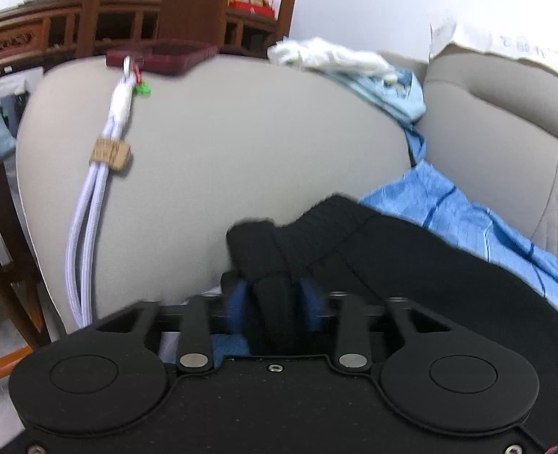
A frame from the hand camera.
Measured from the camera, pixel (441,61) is 466 mm away.
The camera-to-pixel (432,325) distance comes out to 76 mm.
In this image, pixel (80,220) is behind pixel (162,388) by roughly 76 mm.
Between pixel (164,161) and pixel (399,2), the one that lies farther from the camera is pixel (399,2).
